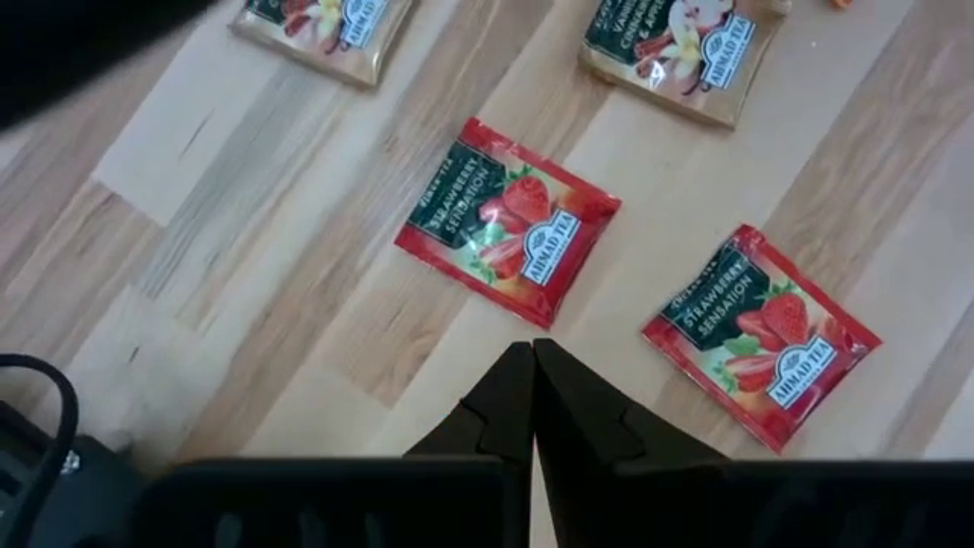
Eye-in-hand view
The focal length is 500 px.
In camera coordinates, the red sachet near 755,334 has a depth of 20.7 cm.
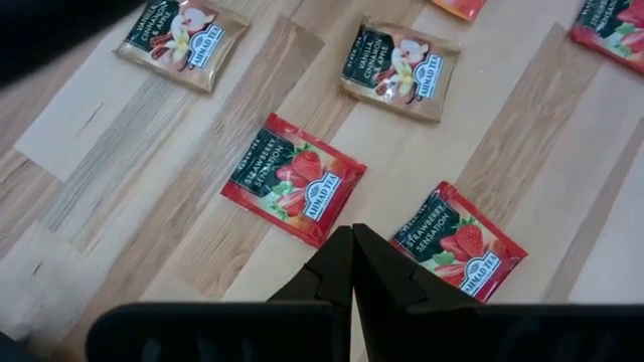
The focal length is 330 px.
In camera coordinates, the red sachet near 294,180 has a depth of 21.9 cm.
